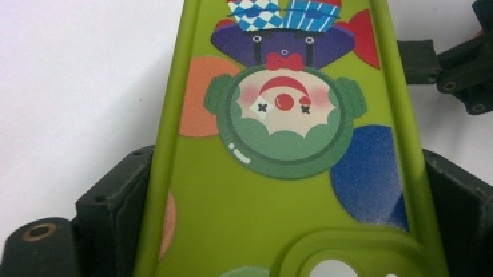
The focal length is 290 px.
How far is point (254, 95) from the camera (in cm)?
8.3
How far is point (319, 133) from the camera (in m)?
0.08
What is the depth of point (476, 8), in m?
0.13
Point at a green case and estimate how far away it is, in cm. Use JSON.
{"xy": [290, 196], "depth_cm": 7.2}
